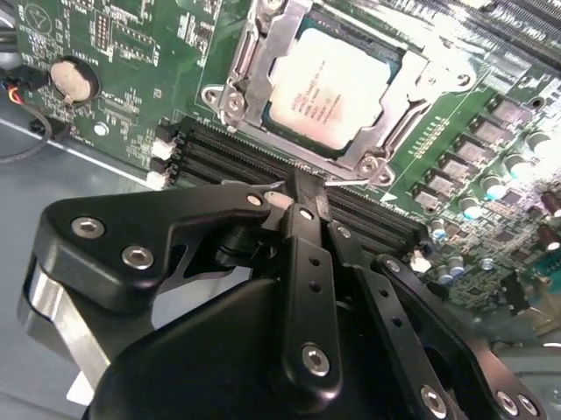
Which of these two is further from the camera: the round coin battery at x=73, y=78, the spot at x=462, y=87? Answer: round coin battery at x=73, y=78
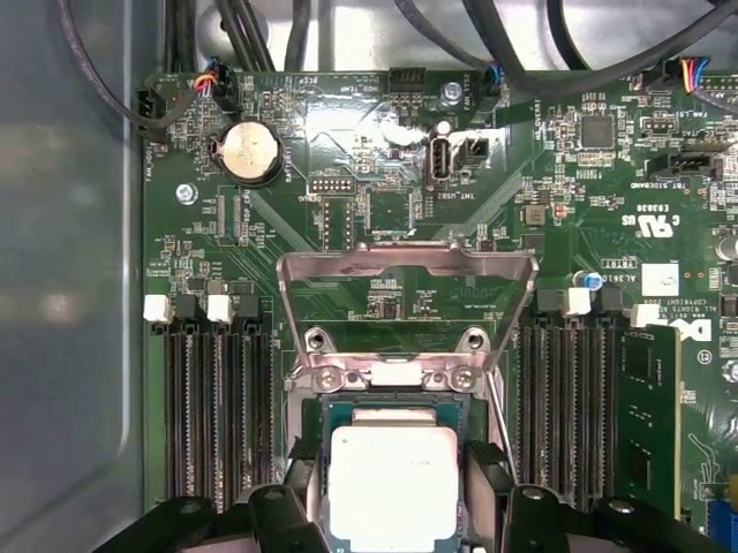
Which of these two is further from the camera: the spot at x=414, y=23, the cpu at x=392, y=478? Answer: cpu at x=392, y=478
